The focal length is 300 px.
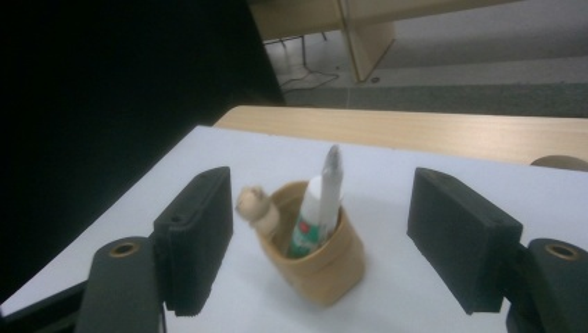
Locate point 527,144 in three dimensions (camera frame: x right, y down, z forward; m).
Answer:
(0.250, -0.023, 0.319)

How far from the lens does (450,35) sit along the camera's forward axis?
75.21 inches

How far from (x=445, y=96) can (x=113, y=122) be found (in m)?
1.49

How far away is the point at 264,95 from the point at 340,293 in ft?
4.44

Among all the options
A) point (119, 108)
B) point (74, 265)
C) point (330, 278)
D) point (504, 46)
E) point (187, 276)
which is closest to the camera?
point (187, 276)

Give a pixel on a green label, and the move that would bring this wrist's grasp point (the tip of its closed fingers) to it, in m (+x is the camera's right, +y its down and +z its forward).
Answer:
(309, 222), offset (0.003, 0.033, 0.103)

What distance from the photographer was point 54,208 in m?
1.03

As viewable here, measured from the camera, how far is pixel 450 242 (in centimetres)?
7.9

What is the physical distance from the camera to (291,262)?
0.660 ft

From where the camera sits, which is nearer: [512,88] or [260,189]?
[260,189]

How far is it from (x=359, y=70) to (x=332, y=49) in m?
0.69

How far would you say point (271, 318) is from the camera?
0.26 metres

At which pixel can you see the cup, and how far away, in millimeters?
(319,267), 209 millimeters

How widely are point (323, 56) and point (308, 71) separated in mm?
216

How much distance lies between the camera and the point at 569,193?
0.25 metres

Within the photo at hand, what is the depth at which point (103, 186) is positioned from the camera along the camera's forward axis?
44.56 inches

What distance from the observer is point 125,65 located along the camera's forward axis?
1137 millimetres

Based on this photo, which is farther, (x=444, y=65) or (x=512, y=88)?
(x=444, y=65)

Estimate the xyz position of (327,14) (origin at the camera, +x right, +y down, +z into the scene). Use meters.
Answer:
(0.188, -0.829, 1.639)
